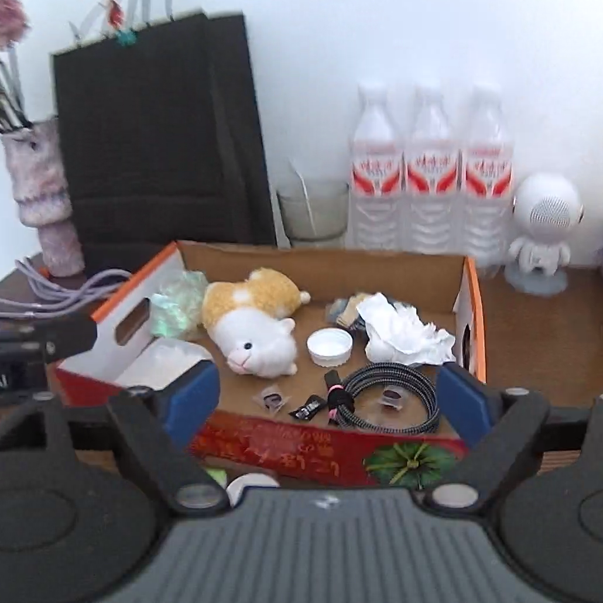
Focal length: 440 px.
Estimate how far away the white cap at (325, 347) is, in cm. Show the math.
True size ≈ 4.1 cm
Edges: (307, 347), (352, 347)
Apparent size = 352 - 307 = 45 px
Depth = focal length × true size / apparent size = 440 × 4.1 / 45 = 40.1 cm
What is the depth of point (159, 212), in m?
0.481
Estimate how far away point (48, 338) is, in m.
0.152
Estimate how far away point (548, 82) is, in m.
0.420
